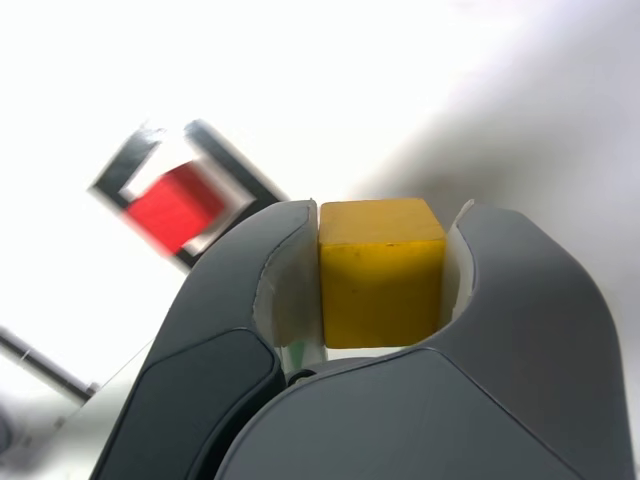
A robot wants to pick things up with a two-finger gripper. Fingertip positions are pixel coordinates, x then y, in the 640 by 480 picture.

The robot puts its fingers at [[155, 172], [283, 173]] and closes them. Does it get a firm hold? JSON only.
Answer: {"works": false, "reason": "slips"}

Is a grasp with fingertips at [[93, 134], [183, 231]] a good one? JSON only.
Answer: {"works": false, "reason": "finger_hits_object"}

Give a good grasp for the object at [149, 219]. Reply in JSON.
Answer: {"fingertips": [[141, 152], [226, 248]]}

